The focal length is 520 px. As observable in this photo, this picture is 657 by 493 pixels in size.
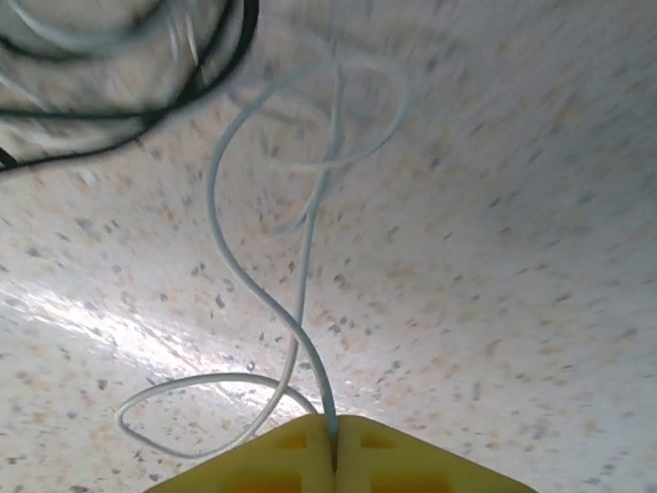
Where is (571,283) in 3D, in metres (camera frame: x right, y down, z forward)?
(0.075, 0.011, 0.160)

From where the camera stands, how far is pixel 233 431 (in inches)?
6.44

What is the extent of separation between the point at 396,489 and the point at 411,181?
98 millimetres

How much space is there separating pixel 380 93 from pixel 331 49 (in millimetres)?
18

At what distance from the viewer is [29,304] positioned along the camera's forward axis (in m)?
0.15

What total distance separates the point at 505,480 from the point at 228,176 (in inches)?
4.34

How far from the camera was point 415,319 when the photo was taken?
6.31 inches

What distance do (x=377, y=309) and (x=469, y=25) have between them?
8.6cm

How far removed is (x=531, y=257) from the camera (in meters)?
0.16

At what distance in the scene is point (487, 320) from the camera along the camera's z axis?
161 mm

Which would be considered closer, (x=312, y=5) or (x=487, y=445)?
(x=312, y=5)

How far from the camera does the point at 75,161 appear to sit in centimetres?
14.8

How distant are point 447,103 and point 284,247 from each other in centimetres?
6.3

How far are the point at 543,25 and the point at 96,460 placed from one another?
0.616 feet

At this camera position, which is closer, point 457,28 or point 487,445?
point 457,28

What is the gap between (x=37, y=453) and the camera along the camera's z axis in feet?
0.53

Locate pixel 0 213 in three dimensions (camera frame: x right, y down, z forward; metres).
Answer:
(-0.095, -0.009, 0.150)

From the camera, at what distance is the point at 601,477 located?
172mm

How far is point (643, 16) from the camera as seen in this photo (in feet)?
0.48

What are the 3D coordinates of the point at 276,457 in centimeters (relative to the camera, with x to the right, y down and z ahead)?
(-0.7, 3.0, 7.4)
